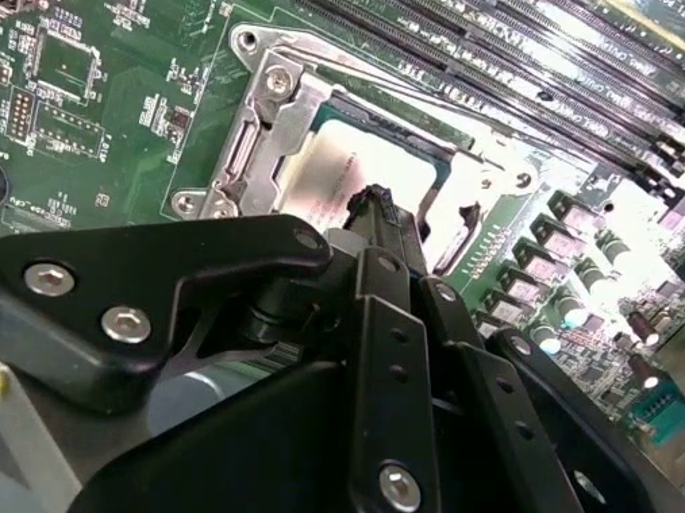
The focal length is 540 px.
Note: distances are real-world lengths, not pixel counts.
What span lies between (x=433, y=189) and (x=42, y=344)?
0.406ft

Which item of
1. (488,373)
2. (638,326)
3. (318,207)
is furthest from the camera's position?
(638,326)

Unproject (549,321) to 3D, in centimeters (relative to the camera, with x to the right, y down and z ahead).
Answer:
(7.9, 2.5, 20.3)

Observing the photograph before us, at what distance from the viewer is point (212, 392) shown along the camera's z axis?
0.680 ft

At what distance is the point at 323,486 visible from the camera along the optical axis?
2.71 inches

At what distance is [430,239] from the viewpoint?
0.574 feet

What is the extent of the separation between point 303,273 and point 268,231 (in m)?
0.01

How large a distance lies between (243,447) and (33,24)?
143 millimetres

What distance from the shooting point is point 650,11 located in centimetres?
14.6

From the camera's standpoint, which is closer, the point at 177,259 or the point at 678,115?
the point at 177,259

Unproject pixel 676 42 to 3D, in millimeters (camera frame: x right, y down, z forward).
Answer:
(94, -60, 150)

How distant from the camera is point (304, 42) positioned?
151 mm

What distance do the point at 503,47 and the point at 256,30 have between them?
0.228 ft

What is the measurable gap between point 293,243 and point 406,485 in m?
0.06

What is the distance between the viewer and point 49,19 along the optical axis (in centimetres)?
15.0

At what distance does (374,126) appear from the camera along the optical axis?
0.16m

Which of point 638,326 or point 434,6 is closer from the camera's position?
point 434,6

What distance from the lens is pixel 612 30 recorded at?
0.15 m

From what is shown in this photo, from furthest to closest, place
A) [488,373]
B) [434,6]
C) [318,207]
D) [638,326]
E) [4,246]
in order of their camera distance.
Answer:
[638,326] > [318,207] > [434,6] > [488,373] > [4,246]

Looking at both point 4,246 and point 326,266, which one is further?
point 326,266

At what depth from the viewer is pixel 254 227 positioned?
4.34 inches

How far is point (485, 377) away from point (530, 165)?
96mm

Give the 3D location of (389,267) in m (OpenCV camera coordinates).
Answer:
(0.011, 0.003, 0.125)
